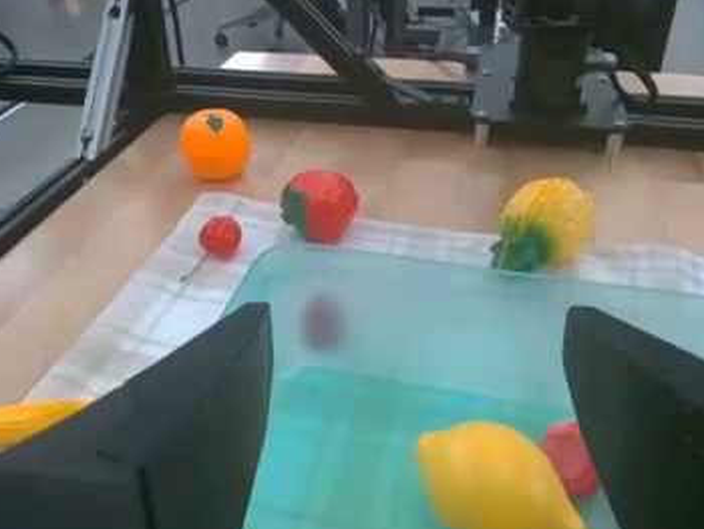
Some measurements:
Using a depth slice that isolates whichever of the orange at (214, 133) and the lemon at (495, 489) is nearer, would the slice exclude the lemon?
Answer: no
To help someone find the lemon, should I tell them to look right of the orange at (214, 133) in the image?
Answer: yes
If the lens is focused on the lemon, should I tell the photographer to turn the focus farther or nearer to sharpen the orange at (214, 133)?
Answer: farther
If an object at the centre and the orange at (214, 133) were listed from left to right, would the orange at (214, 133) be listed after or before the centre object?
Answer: before
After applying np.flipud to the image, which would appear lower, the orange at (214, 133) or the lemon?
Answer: the orange
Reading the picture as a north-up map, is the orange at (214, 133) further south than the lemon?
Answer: no
